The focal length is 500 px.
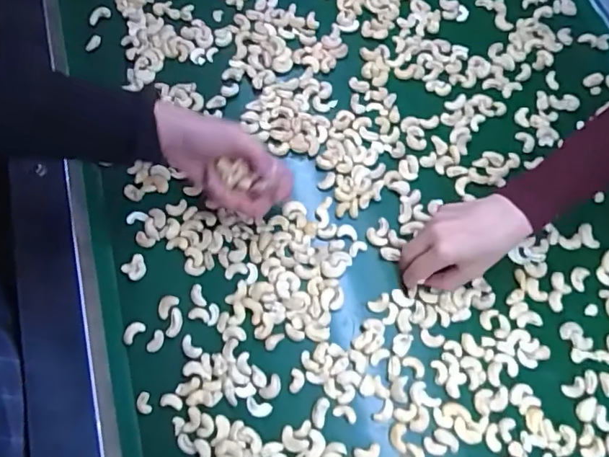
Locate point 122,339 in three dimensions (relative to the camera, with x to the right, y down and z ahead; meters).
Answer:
(-0.179, 0.109, 0.491)

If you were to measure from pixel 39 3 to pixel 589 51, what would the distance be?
2.249 feet

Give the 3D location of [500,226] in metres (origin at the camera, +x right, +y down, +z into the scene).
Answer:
(0.172, -0.002, 0.443)

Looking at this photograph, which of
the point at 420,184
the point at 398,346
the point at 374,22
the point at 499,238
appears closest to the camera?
the point at 499,238

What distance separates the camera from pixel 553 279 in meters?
0.523

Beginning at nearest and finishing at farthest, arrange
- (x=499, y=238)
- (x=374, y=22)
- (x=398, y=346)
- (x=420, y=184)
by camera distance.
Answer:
(x=499, y=238) < (x=398, y=346) < (x=420, y=184) < (x=374, y=22)

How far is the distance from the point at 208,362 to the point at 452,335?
0.790ft

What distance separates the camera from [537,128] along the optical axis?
0.582 metres

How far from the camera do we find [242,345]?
492mm

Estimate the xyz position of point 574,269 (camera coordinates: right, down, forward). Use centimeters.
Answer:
(28.0, 4.2, 52.7)

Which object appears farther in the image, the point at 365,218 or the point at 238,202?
the point at 365,218

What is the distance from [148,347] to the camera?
0.490 metres

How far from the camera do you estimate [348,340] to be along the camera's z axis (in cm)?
49.6

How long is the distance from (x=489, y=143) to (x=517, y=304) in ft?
0.606

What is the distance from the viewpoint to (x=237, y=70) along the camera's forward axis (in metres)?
0.594

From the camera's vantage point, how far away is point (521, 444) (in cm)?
46.7

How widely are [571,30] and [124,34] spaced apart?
1.819ft

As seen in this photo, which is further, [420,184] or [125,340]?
[420,184]

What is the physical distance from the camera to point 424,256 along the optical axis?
0.472 metres

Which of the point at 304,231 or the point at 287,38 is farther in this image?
the point at 287,38

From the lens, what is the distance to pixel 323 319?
500 millimetres

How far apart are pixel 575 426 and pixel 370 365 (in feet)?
0.649

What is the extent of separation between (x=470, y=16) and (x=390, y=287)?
367 millimetres
